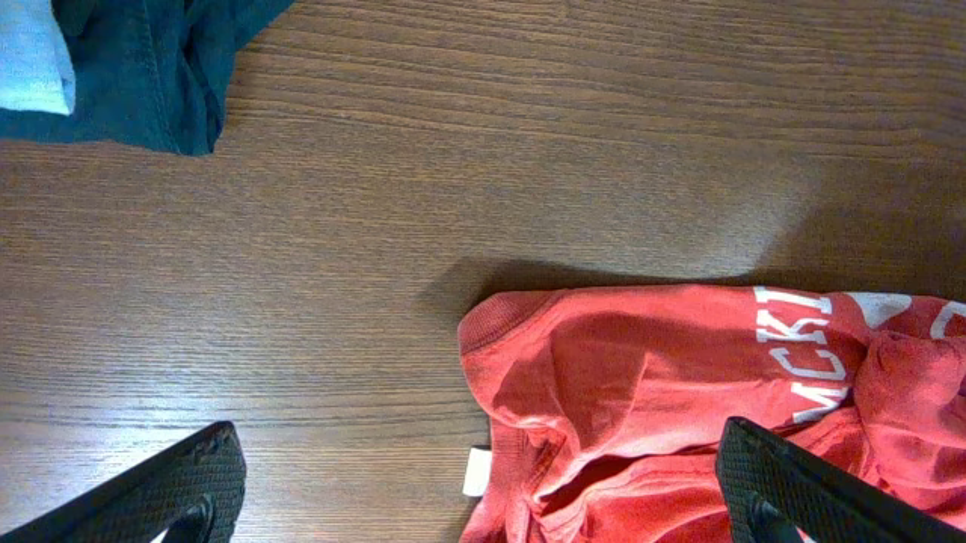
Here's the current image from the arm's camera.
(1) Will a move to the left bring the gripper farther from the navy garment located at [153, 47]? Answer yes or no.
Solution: no
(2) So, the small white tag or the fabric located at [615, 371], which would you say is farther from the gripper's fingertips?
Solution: the small white tag
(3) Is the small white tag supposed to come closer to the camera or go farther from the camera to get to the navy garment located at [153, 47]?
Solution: closer
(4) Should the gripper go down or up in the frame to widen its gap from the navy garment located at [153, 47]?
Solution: down
